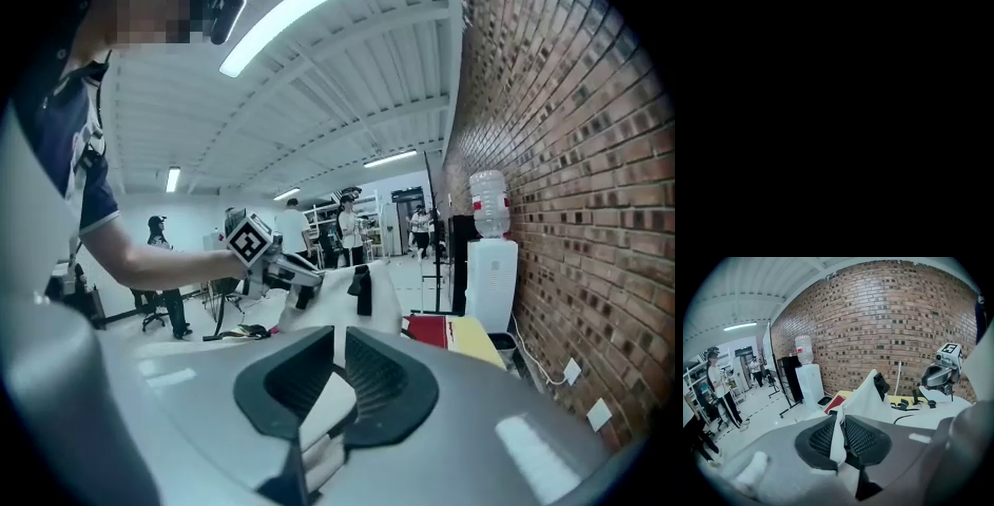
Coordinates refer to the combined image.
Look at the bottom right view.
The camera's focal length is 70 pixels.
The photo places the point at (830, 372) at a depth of 125.7 centimeters.
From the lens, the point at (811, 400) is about 116.5 centimeters away.
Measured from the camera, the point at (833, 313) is 83.4 centimeters away.
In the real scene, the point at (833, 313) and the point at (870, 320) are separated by 53.1 centimeters, point to point.
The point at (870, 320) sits 68.4 centimeters from the camera.
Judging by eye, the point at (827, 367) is 124.2 centimeters from the camera.
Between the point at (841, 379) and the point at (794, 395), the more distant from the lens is the point at (794, 395).
